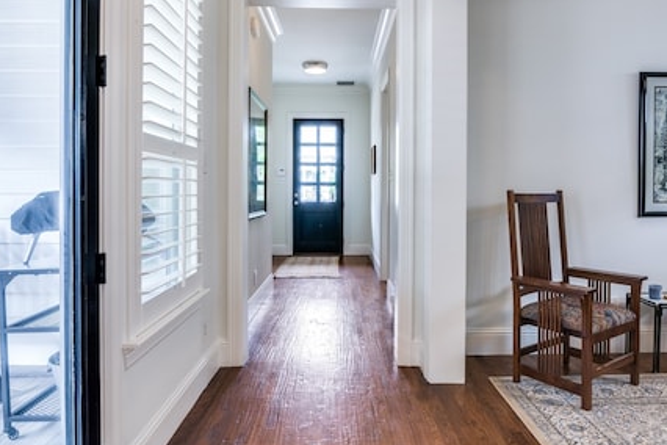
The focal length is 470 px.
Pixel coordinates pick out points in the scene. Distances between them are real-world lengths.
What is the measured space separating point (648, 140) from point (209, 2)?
297 centimetres

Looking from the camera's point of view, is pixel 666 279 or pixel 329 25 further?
pixel 329 25

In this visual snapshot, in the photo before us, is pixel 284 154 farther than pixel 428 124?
Yes

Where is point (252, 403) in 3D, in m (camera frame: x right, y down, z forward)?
(-0.41, 0.94, 2.53)

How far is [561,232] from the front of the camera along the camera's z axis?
2.87 metres

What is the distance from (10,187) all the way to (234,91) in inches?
68.9

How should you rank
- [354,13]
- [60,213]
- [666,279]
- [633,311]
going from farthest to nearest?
[354,13] → [666,279] → [633,311] → [60,213]

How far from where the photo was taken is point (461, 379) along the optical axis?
2731 mm

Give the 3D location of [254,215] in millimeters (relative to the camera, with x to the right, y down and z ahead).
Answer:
(-748, -78, 4549)

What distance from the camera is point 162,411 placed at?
212 centimetres

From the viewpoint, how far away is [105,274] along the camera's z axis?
1.62 m

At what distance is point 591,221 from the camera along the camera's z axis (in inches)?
124

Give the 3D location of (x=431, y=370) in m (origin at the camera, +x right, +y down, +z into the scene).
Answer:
(0.58, 0.85, 2.75)

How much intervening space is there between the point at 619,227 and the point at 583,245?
0.28 m

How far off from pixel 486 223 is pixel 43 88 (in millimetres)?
2596

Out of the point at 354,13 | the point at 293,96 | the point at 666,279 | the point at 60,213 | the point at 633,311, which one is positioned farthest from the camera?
the point at 293,96

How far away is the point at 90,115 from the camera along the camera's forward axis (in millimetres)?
1517

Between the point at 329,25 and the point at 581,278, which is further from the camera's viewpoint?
the point at 329,25

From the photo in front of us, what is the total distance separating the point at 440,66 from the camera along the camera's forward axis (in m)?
2.60

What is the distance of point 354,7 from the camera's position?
2.99 m

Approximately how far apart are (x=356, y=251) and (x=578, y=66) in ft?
17.2

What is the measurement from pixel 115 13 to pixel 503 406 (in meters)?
2.48

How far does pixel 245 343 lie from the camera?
3062 mm
